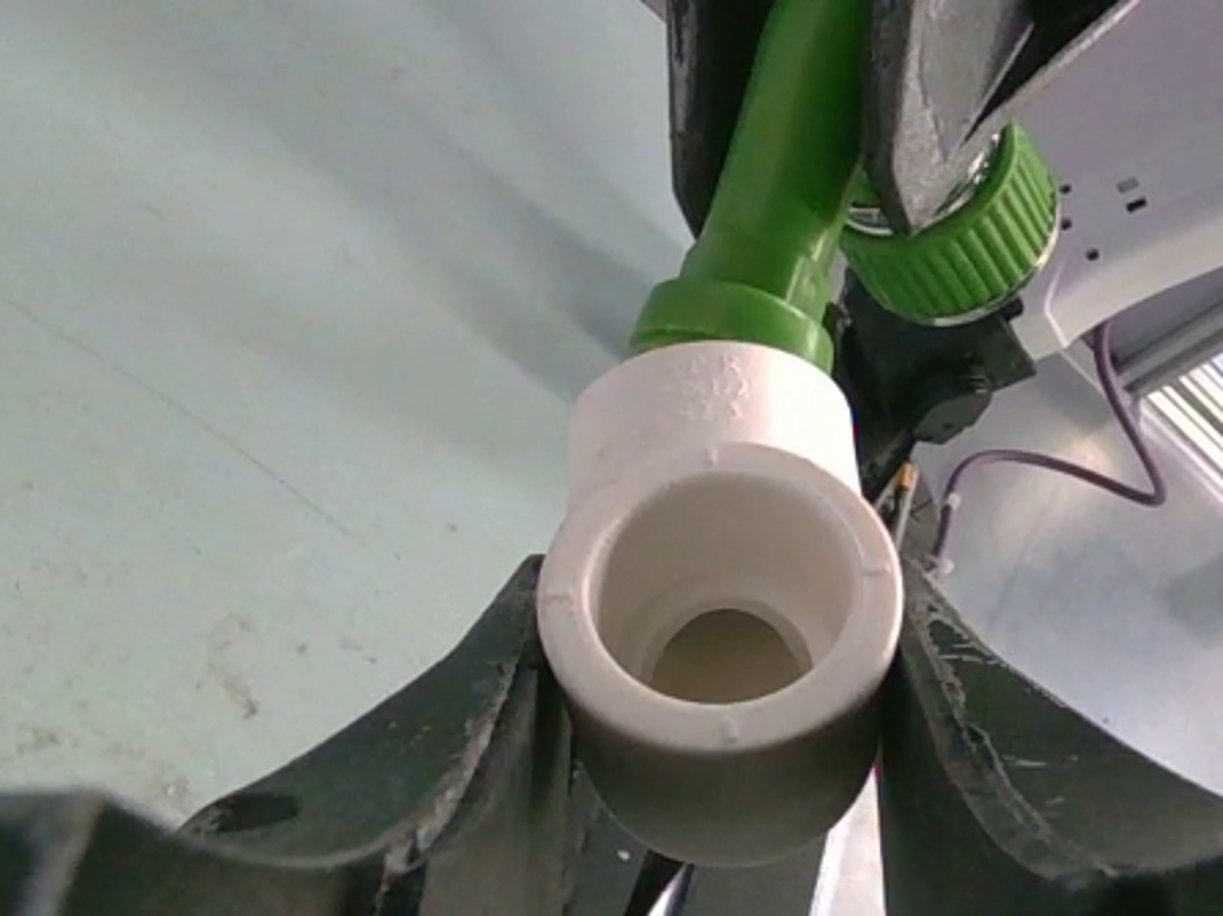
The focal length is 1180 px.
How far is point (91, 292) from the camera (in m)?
0.41
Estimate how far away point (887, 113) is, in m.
0.15
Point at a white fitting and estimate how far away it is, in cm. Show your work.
Pixel: (719, 582)
Opposite edges: (719, 344), (719, 862)
Span in pixels = 862 − 344 = 518 px
Physical span ≈ 5.8 cm
Depth = focal length × physical span ÷ span in pixels = 1180 × 5.8 ÷ 518 = 13.2 cm
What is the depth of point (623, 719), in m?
0.11
